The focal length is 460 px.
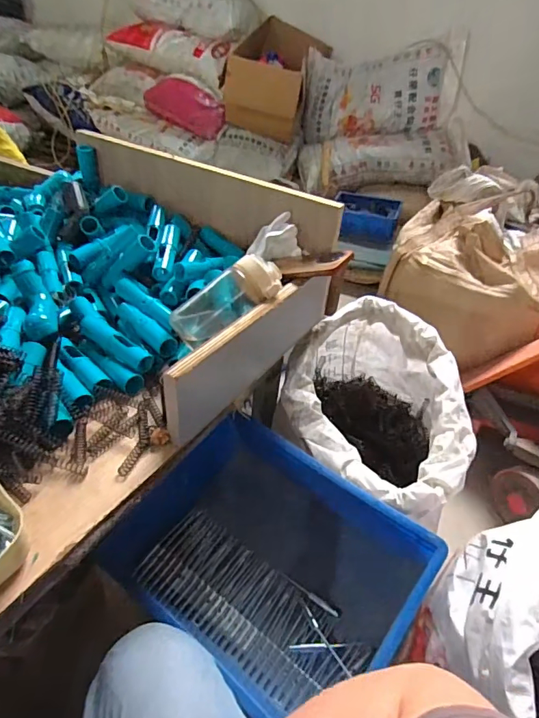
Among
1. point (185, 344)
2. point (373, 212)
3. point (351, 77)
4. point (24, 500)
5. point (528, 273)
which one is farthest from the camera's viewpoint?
point (351, 77)

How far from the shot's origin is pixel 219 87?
7.956ft

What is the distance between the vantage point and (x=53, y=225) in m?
0.83

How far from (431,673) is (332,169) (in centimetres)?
244.7

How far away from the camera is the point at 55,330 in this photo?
0.61 m

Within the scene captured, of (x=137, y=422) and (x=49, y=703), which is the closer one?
(x=137, y=422)

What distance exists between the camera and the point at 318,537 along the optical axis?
721 millimetres

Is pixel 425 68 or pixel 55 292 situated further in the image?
pixel 425 68

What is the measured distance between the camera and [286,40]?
2372mm

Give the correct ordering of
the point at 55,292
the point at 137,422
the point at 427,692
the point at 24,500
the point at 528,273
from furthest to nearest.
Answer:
the point at 528,273 → the point at 55,292 → the point at 137,422 → the point at 24,500 → the point at 427,692

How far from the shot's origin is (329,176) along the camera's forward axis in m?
2.31

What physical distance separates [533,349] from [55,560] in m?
1.17

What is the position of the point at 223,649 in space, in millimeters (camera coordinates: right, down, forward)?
(-67, 423, 643)

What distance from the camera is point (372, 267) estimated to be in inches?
79.69

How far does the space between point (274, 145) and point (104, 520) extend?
2383 mm

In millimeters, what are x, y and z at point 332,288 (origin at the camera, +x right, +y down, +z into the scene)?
(114, -123, 812)

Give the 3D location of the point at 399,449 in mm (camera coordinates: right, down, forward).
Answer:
(258, 180, 878)

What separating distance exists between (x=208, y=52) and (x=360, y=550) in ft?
8.68

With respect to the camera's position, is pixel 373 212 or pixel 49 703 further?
pixel 373 212

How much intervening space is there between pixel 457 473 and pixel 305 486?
0.25 m

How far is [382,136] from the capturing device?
258.1 centimetres

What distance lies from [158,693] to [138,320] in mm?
455

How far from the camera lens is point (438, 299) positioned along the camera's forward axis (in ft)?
4.45
